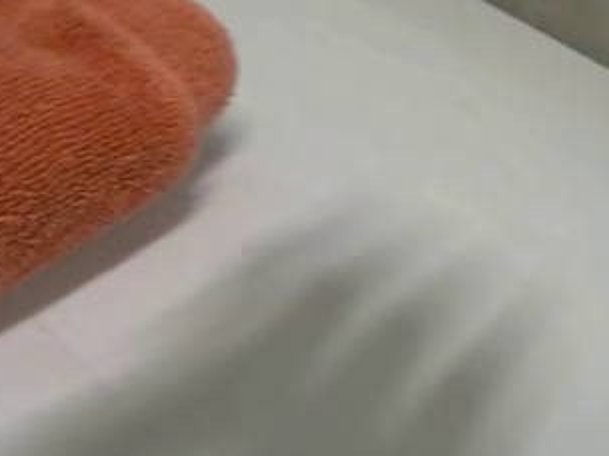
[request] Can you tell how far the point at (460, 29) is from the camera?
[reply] approximately 0.558m
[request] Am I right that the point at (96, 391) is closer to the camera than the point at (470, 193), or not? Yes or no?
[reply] yes
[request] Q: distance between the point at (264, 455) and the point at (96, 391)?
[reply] approximately 0.044m
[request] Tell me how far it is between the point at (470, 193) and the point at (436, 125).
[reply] approximately 0.060m
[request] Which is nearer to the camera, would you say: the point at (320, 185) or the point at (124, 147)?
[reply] the point at (124, 147)
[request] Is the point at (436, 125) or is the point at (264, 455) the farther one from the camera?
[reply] the point at (436, 125)
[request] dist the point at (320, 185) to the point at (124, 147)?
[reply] approximately 0.108m
